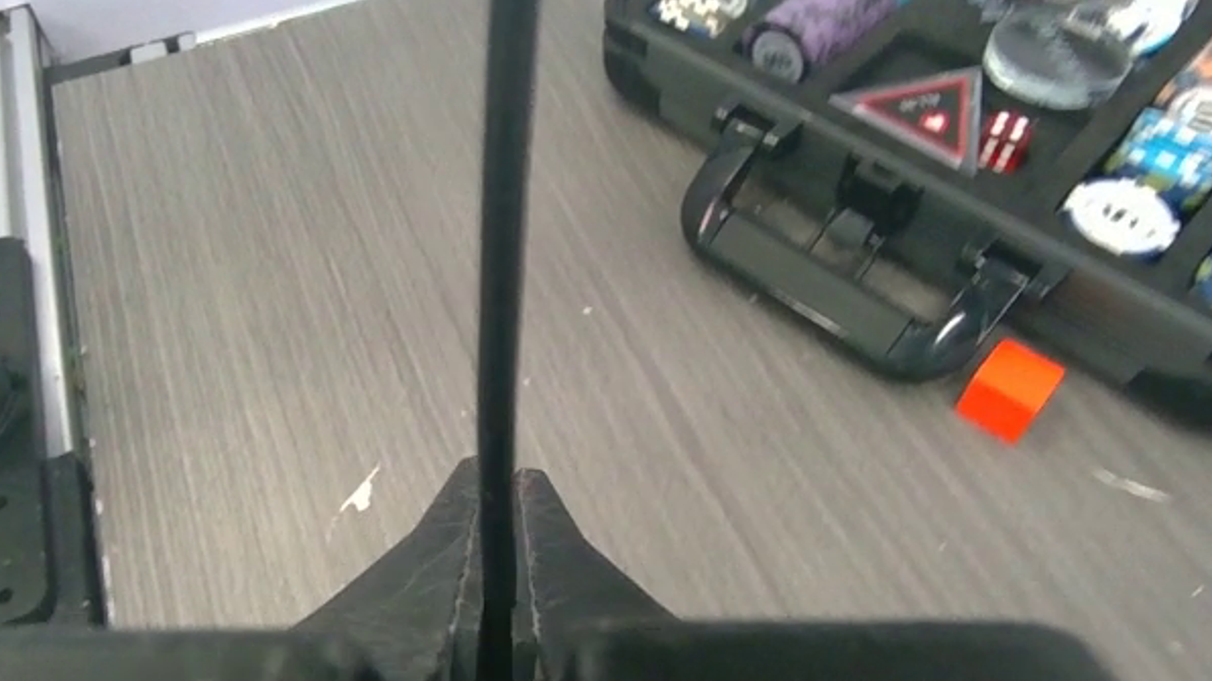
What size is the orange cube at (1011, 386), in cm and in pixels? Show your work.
Physical size ~ 3.4 cm
Opposite edges: (985, 430), (1032, 352)
Apparent size = sqrt((1032 - 985)**2 + (430 - 352)**2) = 91 px
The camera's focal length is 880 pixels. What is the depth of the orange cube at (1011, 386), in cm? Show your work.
Distance = focal length * physical size / apparent size = 880 * 3.4 / 91 = 32.9 cm
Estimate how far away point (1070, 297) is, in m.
0.33
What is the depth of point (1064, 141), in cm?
37.1
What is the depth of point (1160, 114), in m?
0.36
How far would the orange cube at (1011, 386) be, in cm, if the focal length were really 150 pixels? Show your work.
Distance = focal length * physical size / apparent size = 150 * 3.4 / 91 = 5.6 cm
